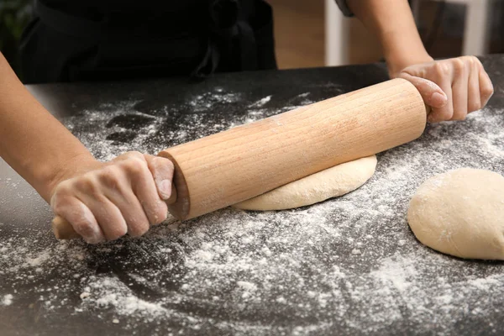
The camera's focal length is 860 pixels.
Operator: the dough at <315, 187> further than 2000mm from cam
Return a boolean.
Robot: False
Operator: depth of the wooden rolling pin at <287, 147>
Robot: 721mm
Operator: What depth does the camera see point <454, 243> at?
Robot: 656mm
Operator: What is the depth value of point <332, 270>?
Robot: 649mm
